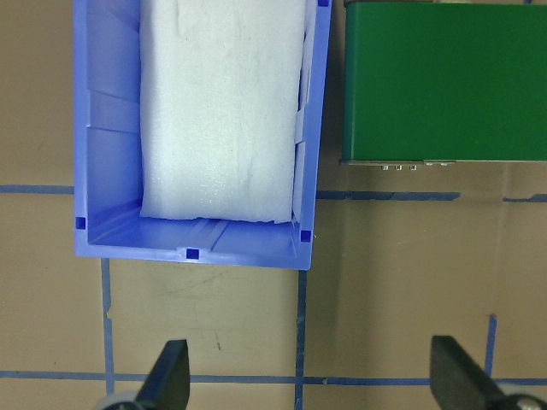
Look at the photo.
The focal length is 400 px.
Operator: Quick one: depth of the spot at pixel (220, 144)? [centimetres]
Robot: 42.8cm.
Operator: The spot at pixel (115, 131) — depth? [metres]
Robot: 0.373m.
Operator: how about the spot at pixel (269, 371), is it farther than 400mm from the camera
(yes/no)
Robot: Yes.
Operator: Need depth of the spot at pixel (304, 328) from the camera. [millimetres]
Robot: 494mm.
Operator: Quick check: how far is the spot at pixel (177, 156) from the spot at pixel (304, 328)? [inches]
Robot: 10.2in.
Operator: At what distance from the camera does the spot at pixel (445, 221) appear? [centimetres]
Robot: 47.6cm.
